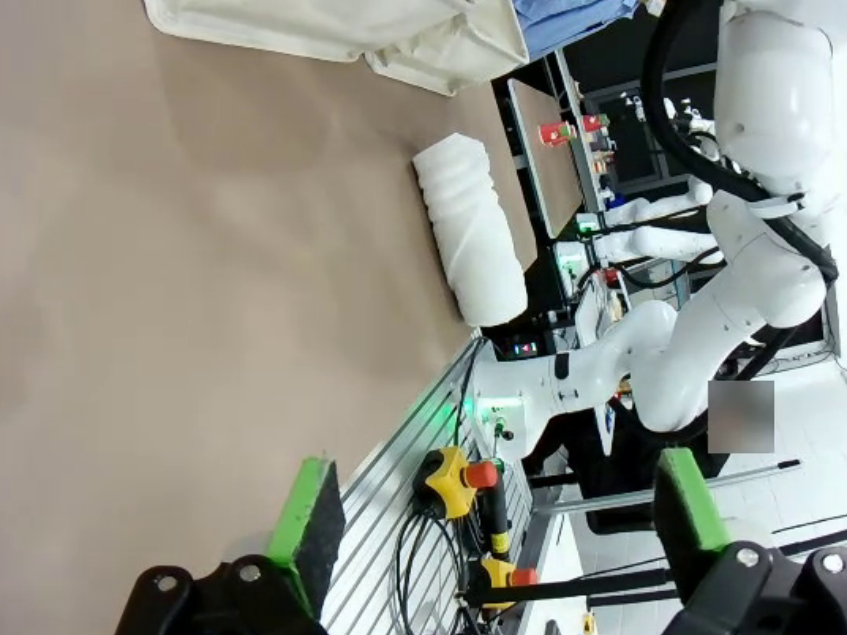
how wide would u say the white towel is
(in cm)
8.0 cm
